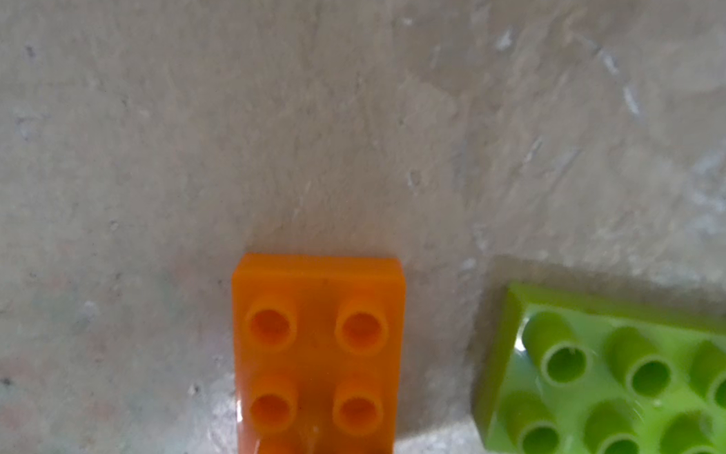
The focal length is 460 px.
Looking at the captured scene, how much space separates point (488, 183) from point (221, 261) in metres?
0.05

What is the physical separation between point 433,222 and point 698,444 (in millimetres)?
64

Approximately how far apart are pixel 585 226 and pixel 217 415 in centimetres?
8.6

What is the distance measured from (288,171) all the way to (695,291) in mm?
86

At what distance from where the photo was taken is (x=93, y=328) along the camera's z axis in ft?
0.32

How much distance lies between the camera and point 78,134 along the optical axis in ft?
0.28

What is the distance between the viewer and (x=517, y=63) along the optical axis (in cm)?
8.4

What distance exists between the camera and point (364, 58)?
0.272 feet

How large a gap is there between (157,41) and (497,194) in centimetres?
6.8

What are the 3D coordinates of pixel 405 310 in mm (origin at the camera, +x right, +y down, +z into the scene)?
(9, 16, 97)

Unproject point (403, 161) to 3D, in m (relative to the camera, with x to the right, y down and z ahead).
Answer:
(0.008, -0.012, 0.088)

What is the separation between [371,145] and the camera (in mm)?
87

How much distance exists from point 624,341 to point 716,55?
5.1 centimetres

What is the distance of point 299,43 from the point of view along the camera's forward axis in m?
0.08

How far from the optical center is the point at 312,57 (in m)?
0.08

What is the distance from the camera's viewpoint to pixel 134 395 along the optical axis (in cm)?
10.1

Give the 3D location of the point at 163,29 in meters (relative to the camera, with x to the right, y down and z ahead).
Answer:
(-0.035, -0.032, 0.080)

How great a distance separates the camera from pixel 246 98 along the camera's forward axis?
0.08 m
